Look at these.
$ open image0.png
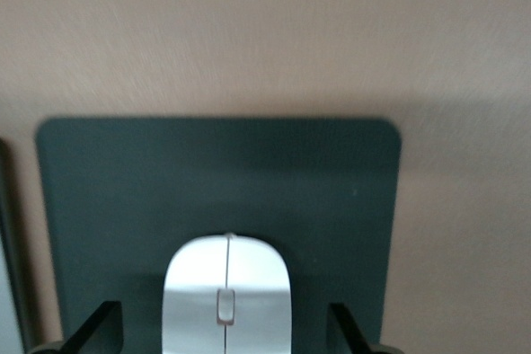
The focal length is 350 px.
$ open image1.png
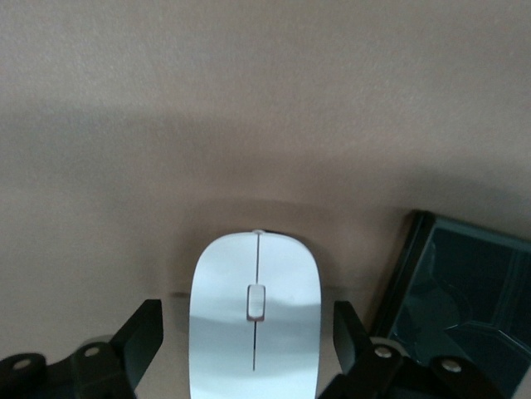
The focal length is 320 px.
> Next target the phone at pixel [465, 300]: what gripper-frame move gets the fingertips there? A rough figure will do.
Roughly 10 centimetres right, 2 centimetres up and 2 centimetres back.
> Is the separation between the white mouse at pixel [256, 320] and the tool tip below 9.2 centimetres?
yes
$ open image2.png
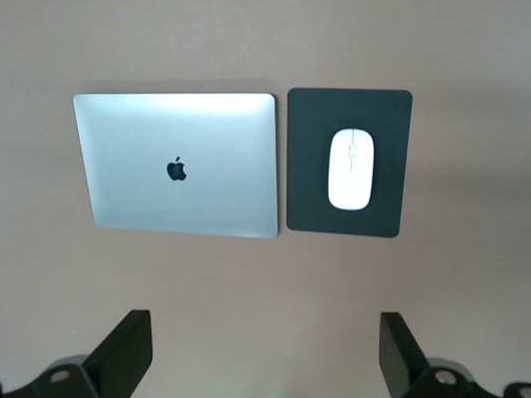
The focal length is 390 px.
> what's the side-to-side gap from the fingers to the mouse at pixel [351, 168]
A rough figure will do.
Estimate: 9 centimetres right.
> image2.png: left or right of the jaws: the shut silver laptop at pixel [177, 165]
Left, as far as I can tell.
